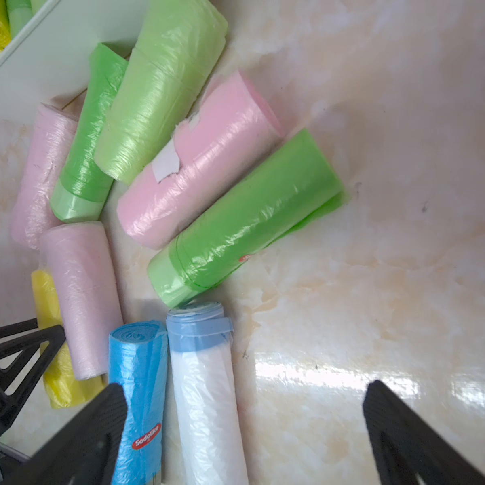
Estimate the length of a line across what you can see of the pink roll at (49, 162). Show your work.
Physical size ≈ 13.2 cm
Edges: (29, 247), (62, 111)
Size in the image = sqrt((62 - 29)^2 + (247 - 111)^2) = 140 px
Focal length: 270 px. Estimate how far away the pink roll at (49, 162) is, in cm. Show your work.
Distance = focal length * physical size / size in the image = 270 * 13.2 / 140 = 25.5 cm
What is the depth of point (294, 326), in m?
0.200
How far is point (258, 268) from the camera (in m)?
0.211
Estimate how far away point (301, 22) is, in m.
0.189
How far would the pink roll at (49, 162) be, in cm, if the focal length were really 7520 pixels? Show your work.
Distance = focal length * physical size / size in the image = 7520 * 13.2 / 140 = 709.0 cm
